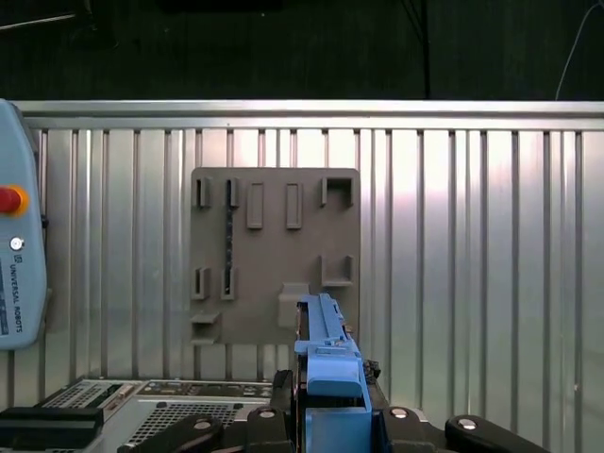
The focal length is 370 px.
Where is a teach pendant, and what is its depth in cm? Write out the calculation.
Position in the image: (20, 236)
Edges: (24, 119), (24, 347)
Size in the image = 347 − 119 = 228 px
Actual size ≈ 26.9 cm
Distance = focal length × actual size ÷ size in the image = 370 × 26.9 ÷ 228 = 43.7 cm
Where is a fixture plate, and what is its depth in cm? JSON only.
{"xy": [274, 255], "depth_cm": 45.5}
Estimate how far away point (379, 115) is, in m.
0.47
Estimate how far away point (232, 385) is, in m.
0.45
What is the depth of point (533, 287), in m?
0.46
